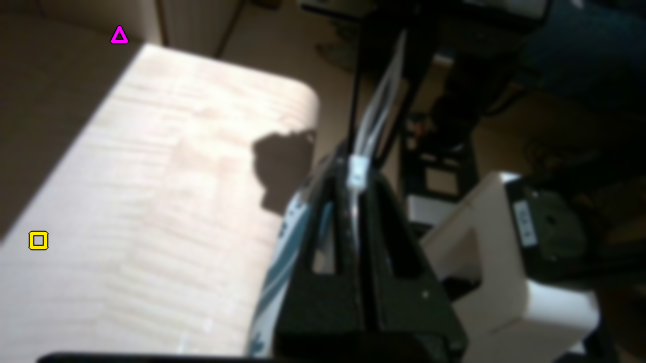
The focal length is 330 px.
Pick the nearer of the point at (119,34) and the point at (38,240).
point at (38,240)
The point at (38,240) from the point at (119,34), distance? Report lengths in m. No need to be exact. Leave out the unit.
0.25
